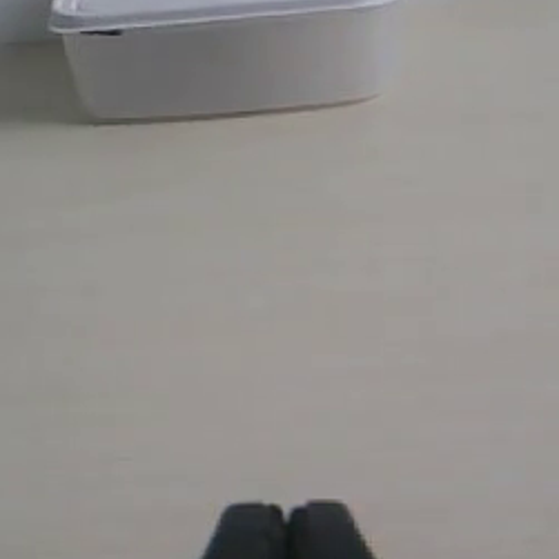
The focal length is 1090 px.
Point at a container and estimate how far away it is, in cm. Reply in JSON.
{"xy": [248, 14], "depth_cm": 55.0}
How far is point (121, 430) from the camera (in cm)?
40.1
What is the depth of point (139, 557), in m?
0.352
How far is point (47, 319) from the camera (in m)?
0.462
